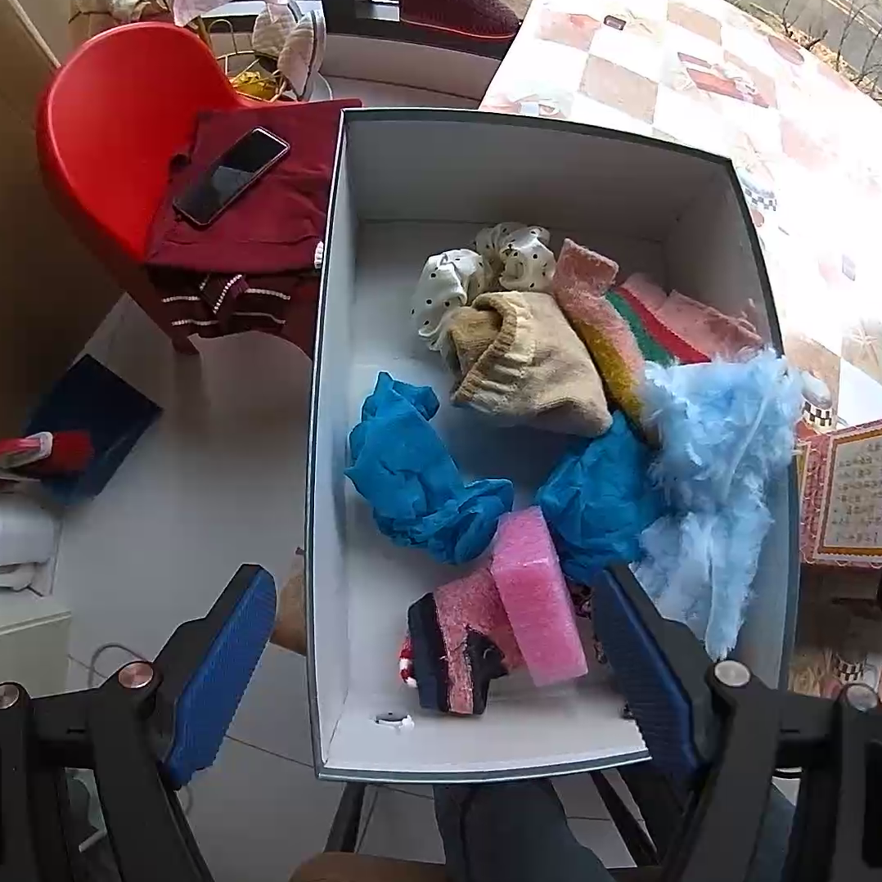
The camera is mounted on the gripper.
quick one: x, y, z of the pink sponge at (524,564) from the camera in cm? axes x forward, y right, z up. (18.6, 3.5, -4.7)
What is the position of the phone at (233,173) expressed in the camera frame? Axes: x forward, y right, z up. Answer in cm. (55.1, -25.9, 35.0)
